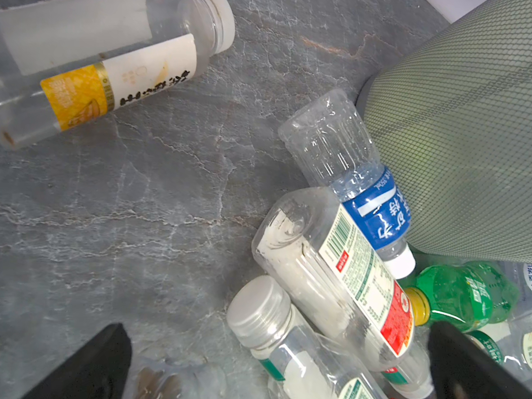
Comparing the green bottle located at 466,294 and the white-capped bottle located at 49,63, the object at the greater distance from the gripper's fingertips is the green bottle.
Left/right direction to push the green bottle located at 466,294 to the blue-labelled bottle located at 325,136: left.
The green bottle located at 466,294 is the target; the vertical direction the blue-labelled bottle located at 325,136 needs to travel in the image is down.
